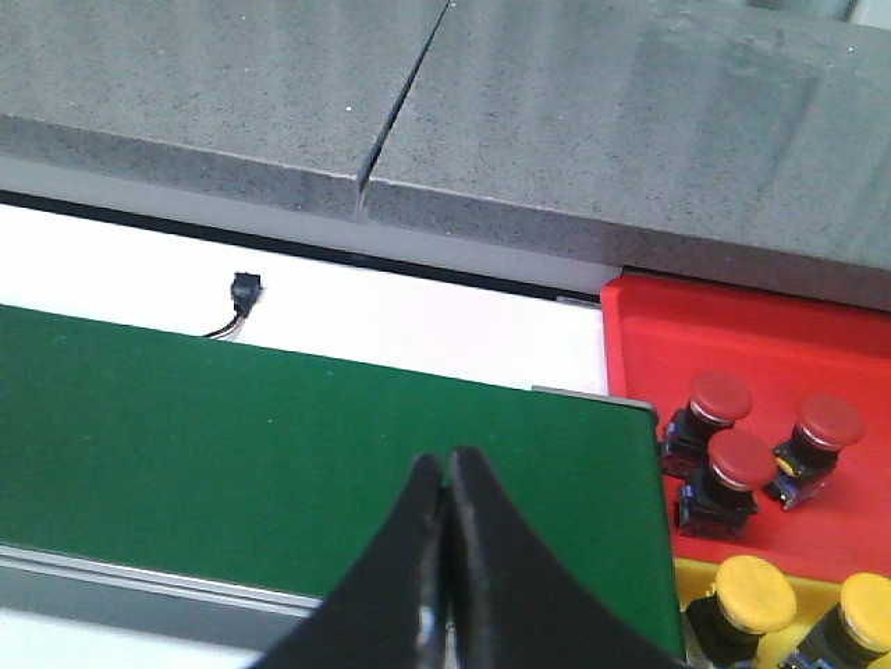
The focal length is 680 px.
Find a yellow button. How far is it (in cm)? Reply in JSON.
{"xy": [756, 598], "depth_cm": 32.0}
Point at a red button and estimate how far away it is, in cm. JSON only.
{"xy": [830, 418], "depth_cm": 40.4}
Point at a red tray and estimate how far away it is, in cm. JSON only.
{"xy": [790, 347], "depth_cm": 55.2}
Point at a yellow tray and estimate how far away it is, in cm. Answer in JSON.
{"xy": [817, 595], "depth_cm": 37.5}
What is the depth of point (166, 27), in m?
0.673
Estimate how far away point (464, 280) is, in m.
0.585
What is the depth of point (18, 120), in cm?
53.0
